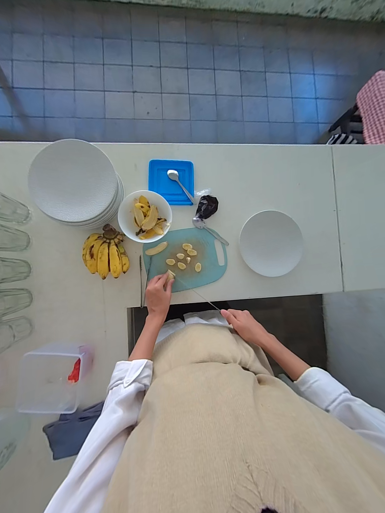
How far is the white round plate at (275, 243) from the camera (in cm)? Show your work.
Edges: (271, 210), (271, 277)
True size ≈ 21.0 cm
Size in the image = 277 − 210 = 67 px
Focal length ≈ 190 px
Depth = focal length × true size ÷ size in the image = 190 × 21.0 ÷ 67 = 59.6 cm
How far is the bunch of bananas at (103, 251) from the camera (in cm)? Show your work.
Edges: (105, 224), (105, 278)
True size ≈ 15.1 cm
Size in the image = 278 − 224 = 54 px
Depth = focal length × true size ÷ size in the image = 190 × 15.1 ÷ 54 = 53.1 cm
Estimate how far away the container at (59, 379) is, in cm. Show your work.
Edges: (20, 368), (91, 368)
True size ≈ 18.0 cm
Size in the image = 91 − 20 = 71 px
Depth = focal length × true size ÷ size in the image = 190 × 18.0 ÷ 71 = 48.2 cm
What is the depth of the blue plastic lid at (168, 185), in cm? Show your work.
Edges: (148, 182), (194, 182)
True size ≈ 14.3 cm
Size in the image = 194 − 148 = 46 px
Depth = focal length × true size ÷ size in the image = 190 × 14.3 ÷ 46 = 59.1 cm
